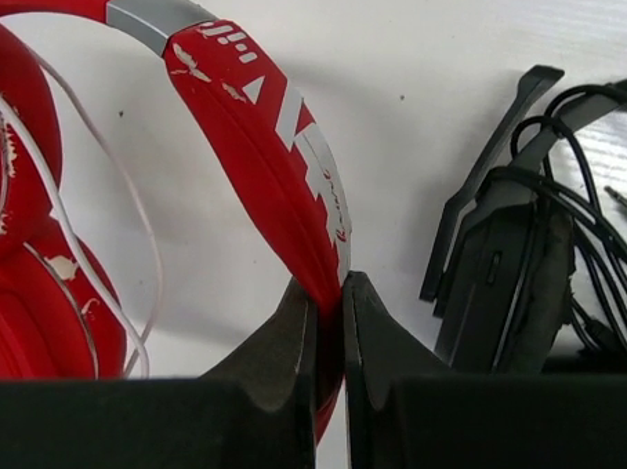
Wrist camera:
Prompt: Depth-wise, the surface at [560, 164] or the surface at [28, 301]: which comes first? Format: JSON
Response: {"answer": "surface at [28, 301]"}

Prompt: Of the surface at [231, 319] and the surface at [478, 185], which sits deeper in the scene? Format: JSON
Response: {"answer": "surface at [231, 319]"}

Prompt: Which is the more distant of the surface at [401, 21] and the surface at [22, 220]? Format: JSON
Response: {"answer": "surface at [401, 21]"}

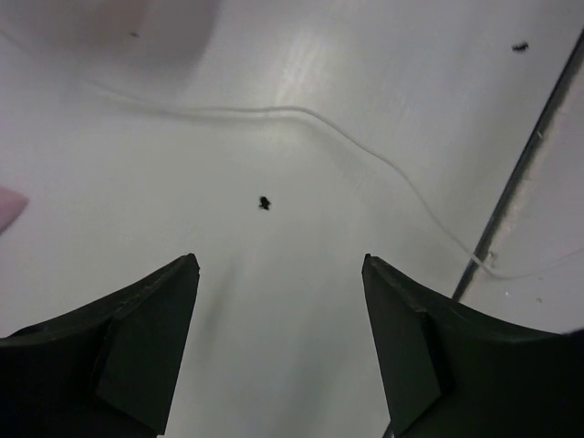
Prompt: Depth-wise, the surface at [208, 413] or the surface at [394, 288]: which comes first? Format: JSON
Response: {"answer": "surface at [394, 288]"}

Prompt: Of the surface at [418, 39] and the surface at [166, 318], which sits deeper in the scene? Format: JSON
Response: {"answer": "surface at [418, 39]"}

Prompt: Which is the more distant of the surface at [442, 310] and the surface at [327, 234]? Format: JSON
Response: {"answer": "surface at [327, 234]"}

